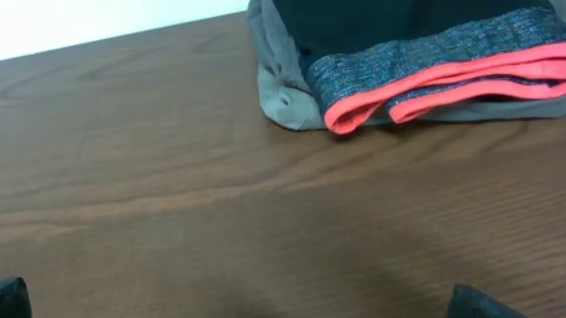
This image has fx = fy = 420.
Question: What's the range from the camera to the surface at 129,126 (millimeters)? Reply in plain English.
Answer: The surface at 129,126 has a depth from the camera of 385 millimeters.

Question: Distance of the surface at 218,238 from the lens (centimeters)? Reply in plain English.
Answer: The surface at 218,238 sits 27.6 centimeters from the camera.

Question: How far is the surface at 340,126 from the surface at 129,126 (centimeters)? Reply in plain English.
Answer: In the real scene, the surface at 340,126 and the surface at 129,126 are separated by 20.3 centimeters, point to point.

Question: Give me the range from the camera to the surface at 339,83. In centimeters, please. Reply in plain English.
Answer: In camera coordinates, the surface at 339,83 has a depth of 28.6 centimeters.

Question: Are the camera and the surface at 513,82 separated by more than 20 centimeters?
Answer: Yes.

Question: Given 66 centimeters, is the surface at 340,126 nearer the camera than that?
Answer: Yes.

